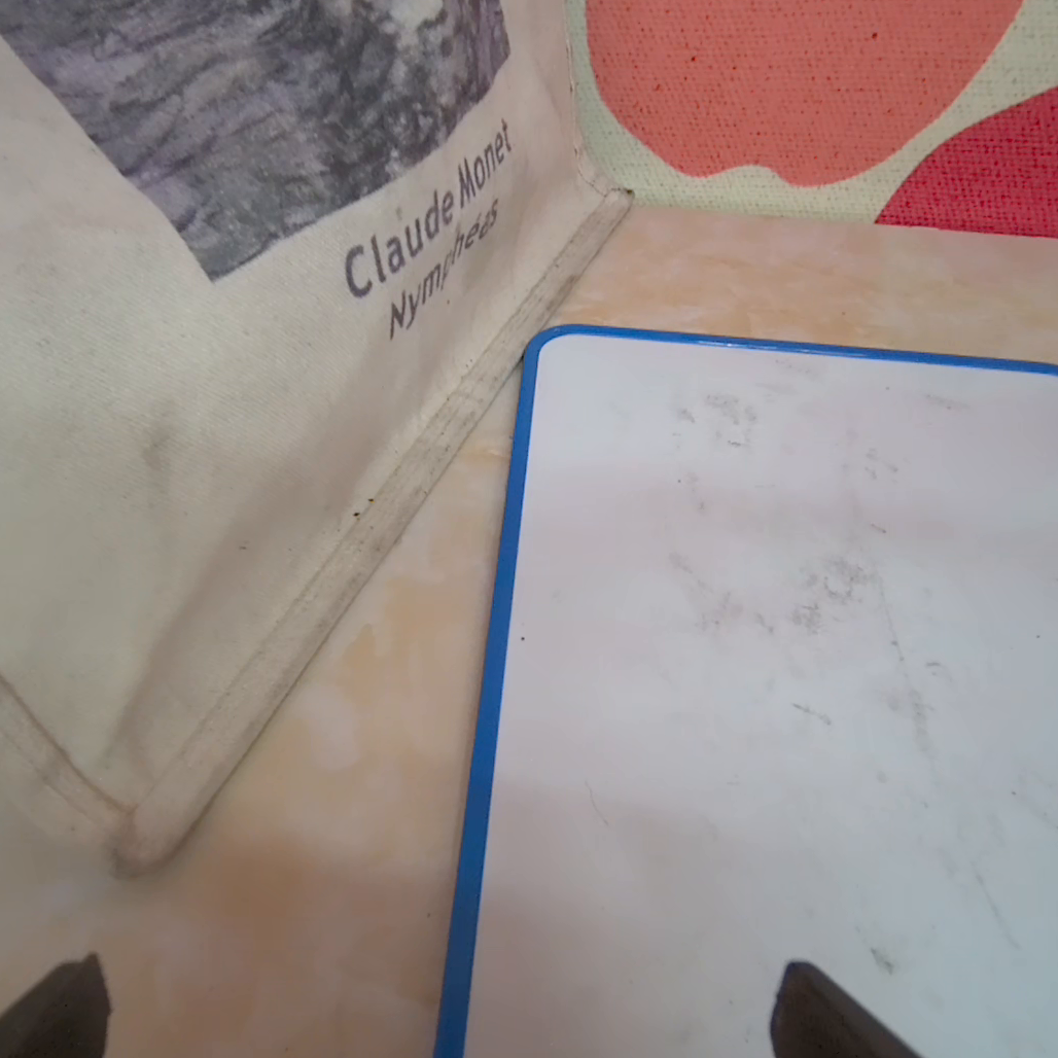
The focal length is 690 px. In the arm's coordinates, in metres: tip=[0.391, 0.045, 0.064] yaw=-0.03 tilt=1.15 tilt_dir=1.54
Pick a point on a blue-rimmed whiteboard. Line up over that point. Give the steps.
Blue-rimmed whiteboard: at (907, 721)
Spot straight below the gripper: (444, 1052)
Error right in the image ≈ 0.118 m
Error up in the image ≈ 0.067 m
Image right, in the arm's axes = (cos(yaw), sin(yaw)) = (cos(-0.03), sin(-0.03)) = (1.000, -0.030)
Image up, in the arm's axes = (-sin(yaw), cos(yaw)) = (0.030, 1.000)
Move = error right × image right + error up × image up = 0.118 × (1.000, -0.030) + 0.067 × (0.030, 1.000) = (0.120, 0.063) m
New position = tip + move = (0.391, 0.045) + (0.120, 0.063) = (0.511, 0.108) m
Length of the move = √(0.120² + 0.063²) = 0.136 m
Lined up to begin with (within 0.02 m)? 0.136 ≥ 0.02, so no
